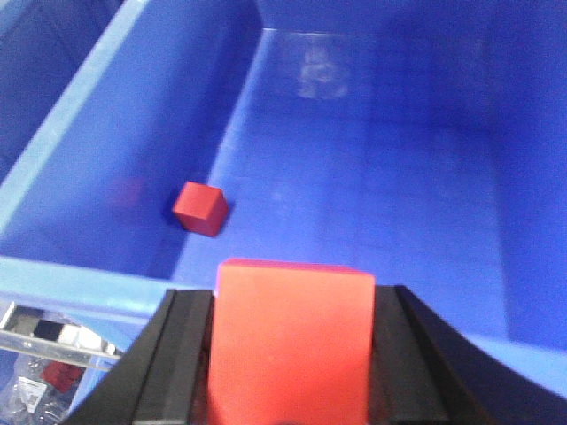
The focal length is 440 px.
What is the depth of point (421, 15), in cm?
55.1
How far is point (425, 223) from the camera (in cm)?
41.7
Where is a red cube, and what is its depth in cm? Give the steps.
Pixel: (199, 208)
Edges: (175, 202), (225, 215)
Apparent size = sqrt((225 - 175)^2 + (215 - 202)^2) = 52 px
True size: about 5.0 cm
Depth = focal length * true size / apparent size = 440 * 5.0 / 52 = 42.3 cm
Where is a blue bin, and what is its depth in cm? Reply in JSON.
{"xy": [381, 137], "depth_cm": 48.3}
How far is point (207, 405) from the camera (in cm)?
9.0
